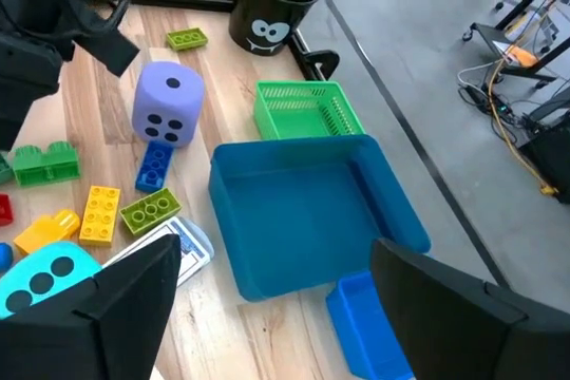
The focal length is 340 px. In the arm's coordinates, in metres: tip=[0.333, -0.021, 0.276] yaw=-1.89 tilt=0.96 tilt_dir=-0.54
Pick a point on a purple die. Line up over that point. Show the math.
Purple die: at (167, 97)
Where the gripper would land: (168, 356)
Error right in the picture: about -0.045 m
Error up in the picture: about 0.263 m
Picture right, in the arm's axes = (cos(yaw), sin(yaw)) = (cos(-1.89), sin(-1.89)) = (-0.314, -0.949)
Picture up, in the arm's axes = (-sin(yaw), cos(yaw)) = (0.949, -0.314)
Move = error right * picture right + error up * picture up = -0.045 * (-0.314, -0.949) + 0.263 * (0.949, -0.314) = (0.264, -0.040) m
Goal = tip + move = (0.333, -0.021) + (0.264, -0.040) = (0.597, -0.061) m
Distance to move = sqrt(0.264^2 + (-0.040)^2) = 0.267 m
Already lined up (within 0.02 m)? 0.267 >= 0.02, so no
